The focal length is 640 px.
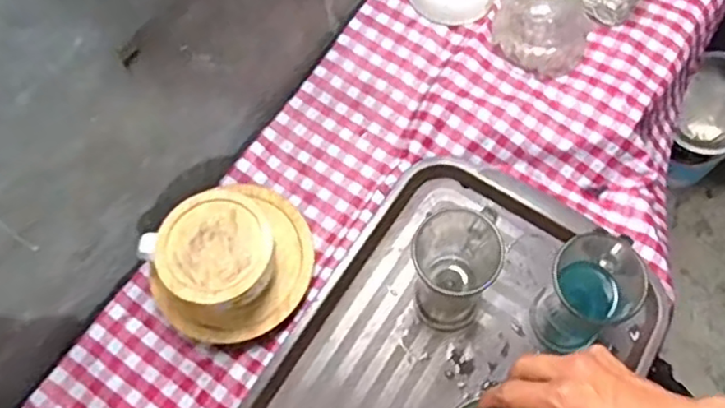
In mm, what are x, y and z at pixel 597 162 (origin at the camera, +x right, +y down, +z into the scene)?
(258, -46, 689)

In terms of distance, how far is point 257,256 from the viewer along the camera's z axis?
576mm

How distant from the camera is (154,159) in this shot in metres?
0.619

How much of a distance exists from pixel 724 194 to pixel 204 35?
126.9 cm

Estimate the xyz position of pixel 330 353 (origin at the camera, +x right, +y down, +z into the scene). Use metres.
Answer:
(-0.030, 0.142, 0.640)

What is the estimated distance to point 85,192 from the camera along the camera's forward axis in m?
0.562

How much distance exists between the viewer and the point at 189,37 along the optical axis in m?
0.552

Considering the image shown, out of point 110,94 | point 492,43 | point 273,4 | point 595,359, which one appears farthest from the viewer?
point 492,43

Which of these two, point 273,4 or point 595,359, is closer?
point 595,359

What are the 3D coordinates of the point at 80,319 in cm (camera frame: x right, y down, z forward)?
(-27.7, 11.3, 67.8)

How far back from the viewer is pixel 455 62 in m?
0.717

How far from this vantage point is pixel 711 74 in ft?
4.109

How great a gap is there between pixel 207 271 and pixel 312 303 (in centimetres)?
12.2

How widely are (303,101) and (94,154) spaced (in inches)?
10.10

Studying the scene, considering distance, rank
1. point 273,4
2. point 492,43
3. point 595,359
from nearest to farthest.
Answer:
point 595,359 → point 273,4 → point 492,43

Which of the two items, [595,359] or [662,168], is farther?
[662,168]

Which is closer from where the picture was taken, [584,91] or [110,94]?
[110,94]

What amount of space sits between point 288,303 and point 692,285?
1.044 metres

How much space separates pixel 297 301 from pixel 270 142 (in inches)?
7.34

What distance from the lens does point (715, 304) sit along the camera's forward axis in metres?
1.286

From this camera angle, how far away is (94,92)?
500mm

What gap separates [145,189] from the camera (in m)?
0.637

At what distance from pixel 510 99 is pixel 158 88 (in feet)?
1.201
